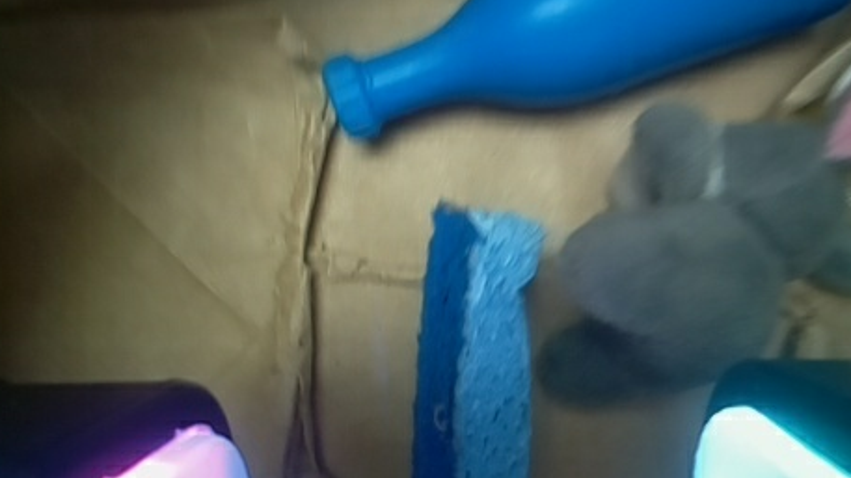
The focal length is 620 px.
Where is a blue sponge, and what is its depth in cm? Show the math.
Pixel: (472, 419)
Opposite edges: (417, 390), (530, 396)
Apparent span = √((530 - 417)² + (396 - 390)²) = 113 px
Real span ≈ 2.0 cm
Distance = focal length · real span / apparent span = 620 · 2.0 / 113 = 11.0 cm
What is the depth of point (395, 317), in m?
0.136
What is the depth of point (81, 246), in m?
0.136
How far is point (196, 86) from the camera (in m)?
0.137
